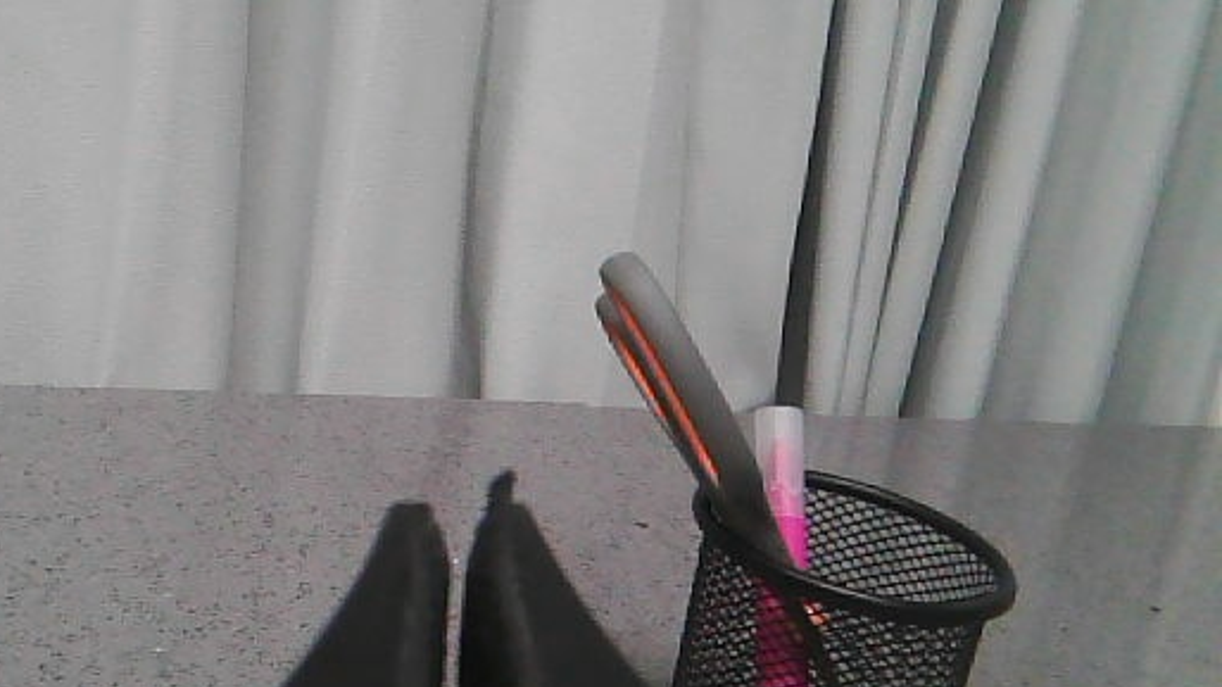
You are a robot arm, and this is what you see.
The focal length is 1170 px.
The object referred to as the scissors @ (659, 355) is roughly 95 mm long.
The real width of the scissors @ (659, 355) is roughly 19 mm.
